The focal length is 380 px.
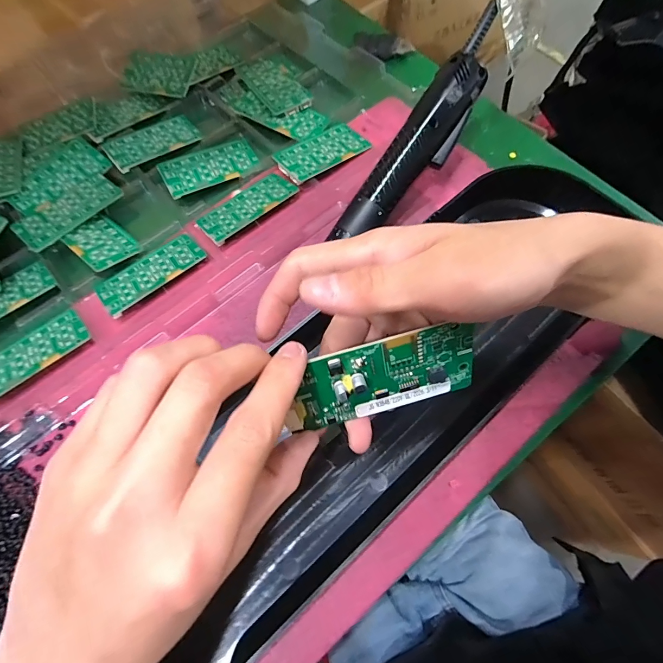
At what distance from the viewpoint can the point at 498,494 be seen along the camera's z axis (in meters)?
1.088

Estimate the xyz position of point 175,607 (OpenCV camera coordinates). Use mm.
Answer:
(-44, 77, 107)

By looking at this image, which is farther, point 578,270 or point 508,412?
point 508,412

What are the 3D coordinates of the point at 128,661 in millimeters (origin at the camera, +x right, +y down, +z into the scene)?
(-65, 105, 122)

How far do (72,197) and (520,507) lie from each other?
121.5cm

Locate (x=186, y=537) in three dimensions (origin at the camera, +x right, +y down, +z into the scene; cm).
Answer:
(-4.2, 6.0, 11.0)

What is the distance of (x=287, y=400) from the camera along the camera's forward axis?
0.145 m

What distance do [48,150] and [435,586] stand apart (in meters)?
0.610

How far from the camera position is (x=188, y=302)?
1.094ft

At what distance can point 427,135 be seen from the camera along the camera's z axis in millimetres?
303

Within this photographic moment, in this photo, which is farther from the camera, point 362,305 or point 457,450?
point 457,450

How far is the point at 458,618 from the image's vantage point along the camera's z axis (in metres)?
0.381

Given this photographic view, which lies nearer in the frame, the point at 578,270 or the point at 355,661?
the point at 578,270

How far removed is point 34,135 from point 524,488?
1.249 metres

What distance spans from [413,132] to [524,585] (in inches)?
16.80

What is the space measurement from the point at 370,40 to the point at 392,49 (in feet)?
0.090

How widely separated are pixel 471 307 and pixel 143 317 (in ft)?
0.930

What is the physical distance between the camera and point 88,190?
37.1cm

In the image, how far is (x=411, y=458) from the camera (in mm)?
282

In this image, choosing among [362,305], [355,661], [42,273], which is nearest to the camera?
[362,305]

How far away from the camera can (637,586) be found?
0.294 meters

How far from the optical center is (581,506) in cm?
81.5

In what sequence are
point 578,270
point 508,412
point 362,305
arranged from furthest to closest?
point 508,412 > point 578,270 > point 362,305
